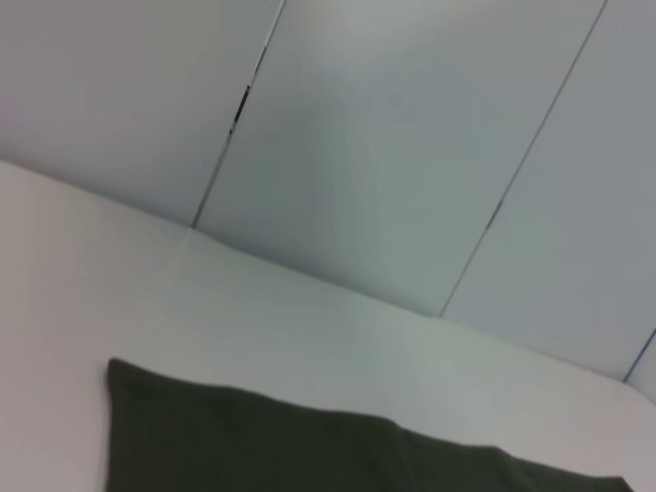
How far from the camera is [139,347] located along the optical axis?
48.3cm

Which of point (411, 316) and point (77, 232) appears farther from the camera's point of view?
point (411, 316)

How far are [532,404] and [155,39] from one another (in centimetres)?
61.0

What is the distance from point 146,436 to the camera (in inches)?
15.27

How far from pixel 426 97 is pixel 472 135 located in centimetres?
8.3

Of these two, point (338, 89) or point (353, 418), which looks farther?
point (338, 89)

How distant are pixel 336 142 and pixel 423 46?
159 millimetres

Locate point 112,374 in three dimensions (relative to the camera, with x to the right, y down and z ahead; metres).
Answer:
(-0.144, 0.086, 0.433)

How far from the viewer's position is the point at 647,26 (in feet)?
2.724

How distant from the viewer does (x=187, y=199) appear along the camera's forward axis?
79.1cm

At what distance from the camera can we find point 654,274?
3.172 ft

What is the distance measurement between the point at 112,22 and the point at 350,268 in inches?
16.68

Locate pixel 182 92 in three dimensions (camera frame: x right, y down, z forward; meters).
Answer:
(-0.164, -0.187, 0.745)

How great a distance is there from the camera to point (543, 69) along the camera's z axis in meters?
0.821

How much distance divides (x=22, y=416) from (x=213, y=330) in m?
0.218

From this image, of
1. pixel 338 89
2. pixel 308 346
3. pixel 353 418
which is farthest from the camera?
pixel 338 89

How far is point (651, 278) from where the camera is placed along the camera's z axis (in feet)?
3.177

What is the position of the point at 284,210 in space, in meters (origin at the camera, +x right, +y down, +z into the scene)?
(-0.049, -0.052, 0.821)

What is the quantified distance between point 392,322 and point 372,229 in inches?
5.21

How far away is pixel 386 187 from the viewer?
0.836 m

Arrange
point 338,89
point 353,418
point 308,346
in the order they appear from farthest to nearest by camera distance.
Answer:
point 338,89 > point 308,346 > point 353,418

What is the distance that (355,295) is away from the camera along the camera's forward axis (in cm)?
84.7

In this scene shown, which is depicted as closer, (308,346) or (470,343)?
(308,346)
